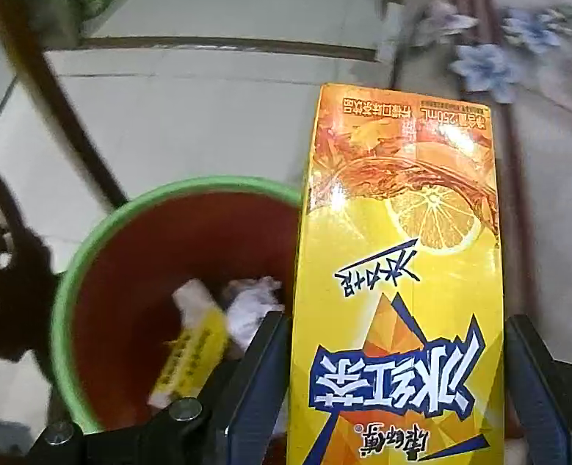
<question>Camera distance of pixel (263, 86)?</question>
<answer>approximately 129.5 cm</answer>
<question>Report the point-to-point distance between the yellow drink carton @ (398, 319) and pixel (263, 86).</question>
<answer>approximately 127.3 cm</answer>
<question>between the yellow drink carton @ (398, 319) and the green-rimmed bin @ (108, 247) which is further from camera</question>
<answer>the green-rimmed bin</answer>
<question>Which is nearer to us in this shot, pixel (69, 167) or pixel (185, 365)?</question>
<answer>pixel (185, 365)</answer>
